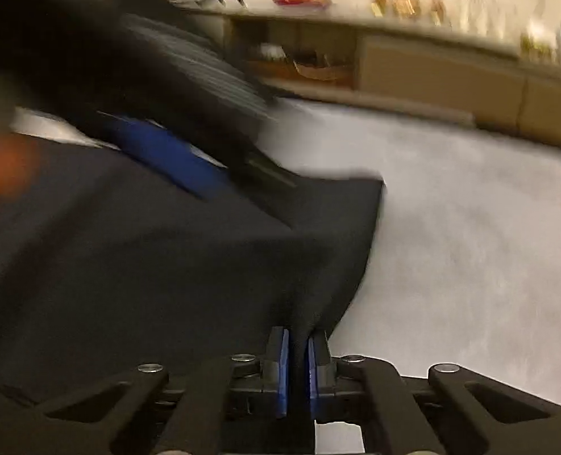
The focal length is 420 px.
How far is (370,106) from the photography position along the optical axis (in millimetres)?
1432

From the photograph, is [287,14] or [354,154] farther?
[287,14]

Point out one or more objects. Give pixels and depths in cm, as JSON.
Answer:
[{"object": "table", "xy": [531, 256], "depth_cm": 33.1}]

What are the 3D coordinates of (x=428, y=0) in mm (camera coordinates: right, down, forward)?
(571, -902, 1436)

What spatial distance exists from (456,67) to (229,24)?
83.8 cm

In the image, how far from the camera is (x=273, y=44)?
1692 mm

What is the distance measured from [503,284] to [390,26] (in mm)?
1312

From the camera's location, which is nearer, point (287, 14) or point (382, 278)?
point (382, 278)

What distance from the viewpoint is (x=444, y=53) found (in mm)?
1242

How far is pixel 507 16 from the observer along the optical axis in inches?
49.85

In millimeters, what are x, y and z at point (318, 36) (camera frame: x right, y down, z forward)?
(139, -741, 1524)

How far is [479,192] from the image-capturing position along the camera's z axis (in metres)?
0.416

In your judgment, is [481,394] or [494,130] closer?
[481,394]

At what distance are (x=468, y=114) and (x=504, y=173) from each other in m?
0.994

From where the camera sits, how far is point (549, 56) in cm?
126.8

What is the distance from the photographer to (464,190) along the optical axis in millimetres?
419

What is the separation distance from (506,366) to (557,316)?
7.6 centimetres

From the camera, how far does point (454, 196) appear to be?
40.8cm
